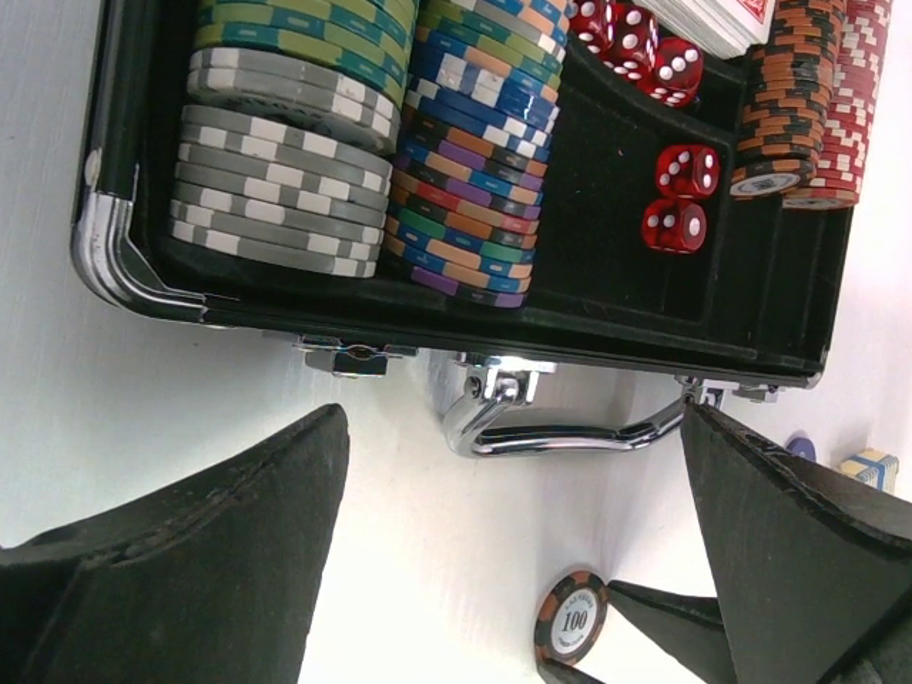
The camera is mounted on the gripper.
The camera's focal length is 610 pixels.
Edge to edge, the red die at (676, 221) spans 2.3 cm.
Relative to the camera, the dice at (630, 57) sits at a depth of 18.9 cm.
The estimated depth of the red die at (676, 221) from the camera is 22.2 cm.
